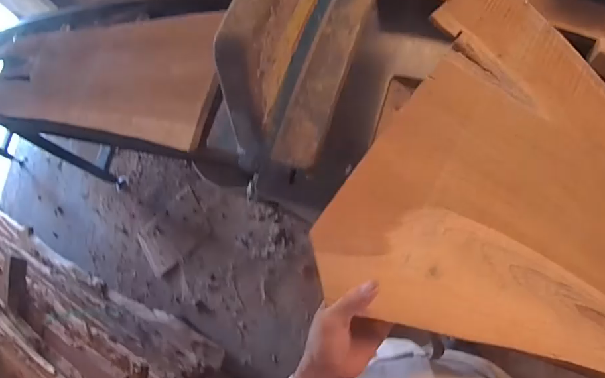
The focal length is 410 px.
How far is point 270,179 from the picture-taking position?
2.399ft

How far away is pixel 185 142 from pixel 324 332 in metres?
0.518

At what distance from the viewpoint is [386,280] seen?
0.404 meters

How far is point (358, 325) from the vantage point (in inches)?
16.61

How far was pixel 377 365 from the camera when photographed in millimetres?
471

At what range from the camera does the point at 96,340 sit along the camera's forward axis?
1.065 metres

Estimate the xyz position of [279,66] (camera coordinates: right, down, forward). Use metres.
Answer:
(-0.036, -0.162, 0.527)

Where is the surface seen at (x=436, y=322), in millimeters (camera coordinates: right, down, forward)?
(139, 143, 400)

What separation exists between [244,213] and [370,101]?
1103 millimetres

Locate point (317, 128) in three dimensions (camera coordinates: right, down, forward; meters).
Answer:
(0.020, -0.083, 0.567)

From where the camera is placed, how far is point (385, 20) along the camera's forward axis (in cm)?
81.3

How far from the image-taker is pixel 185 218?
73.08 inches

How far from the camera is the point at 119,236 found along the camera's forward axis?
1966 mm

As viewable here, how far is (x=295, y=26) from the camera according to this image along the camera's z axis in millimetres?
536
